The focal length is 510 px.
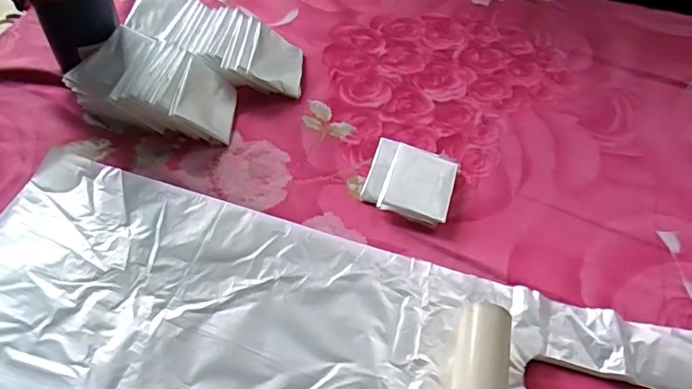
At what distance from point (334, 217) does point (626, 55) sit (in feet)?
1.522

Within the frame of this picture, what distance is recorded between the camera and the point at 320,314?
41.5cm

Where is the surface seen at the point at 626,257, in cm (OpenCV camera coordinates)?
(26.2, 5.9, 47.6)

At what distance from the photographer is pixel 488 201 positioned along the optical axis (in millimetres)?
505

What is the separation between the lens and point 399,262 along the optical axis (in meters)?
0.448

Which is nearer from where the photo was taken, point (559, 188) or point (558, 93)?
point (559, 188)

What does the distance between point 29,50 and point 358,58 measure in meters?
0.380

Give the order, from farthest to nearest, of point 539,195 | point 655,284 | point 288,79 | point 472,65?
point 472,65 → point 288,79 → point 539,195 → point 655,284

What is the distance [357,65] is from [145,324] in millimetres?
379

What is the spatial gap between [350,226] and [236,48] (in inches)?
9.45

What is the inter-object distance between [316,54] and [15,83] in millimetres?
328

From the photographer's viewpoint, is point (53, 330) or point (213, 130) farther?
point (213, 130)

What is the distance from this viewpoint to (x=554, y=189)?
519 mm

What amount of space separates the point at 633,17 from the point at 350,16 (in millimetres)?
400

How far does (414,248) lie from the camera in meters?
0.466

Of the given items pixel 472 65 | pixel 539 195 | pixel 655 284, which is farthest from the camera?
pixel 472 65

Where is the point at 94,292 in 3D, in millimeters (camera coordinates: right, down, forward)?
(-201, 79, 408)

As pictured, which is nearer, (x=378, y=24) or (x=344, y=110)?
(x=344, y=110)

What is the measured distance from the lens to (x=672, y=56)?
665 millimetres

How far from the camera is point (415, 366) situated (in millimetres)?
394

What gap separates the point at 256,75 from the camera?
21.49 inches

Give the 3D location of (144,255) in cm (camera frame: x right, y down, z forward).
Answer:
(-17.1, 5.2, 43.3)

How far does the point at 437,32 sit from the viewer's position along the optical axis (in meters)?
0.673
